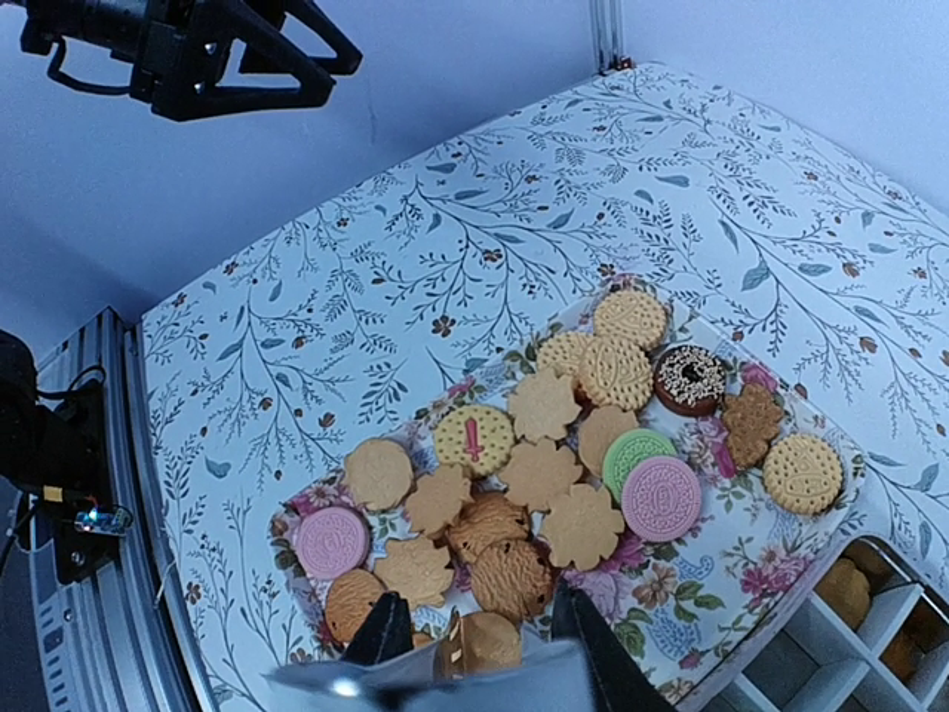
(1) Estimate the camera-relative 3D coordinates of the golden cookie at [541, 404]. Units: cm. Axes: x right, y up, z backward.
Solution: (3.7, -2.8, -28.2)
